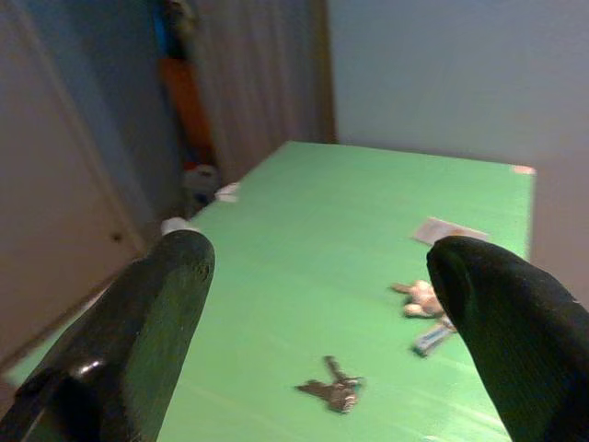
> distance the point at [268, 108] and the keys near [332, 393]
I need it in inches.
That's roughly 30.5 in.
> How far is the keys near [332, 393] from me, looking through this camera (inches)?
12.8 in.
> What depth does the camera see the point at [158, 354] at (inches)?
Looks like 2.7 in.
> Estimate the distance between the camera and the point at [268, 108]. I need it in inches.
37.5 in or so.
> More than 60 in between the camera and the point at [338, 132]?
nope
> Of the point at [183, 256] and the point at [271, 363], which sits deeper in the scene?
The point at [271, 363], it's more distant.
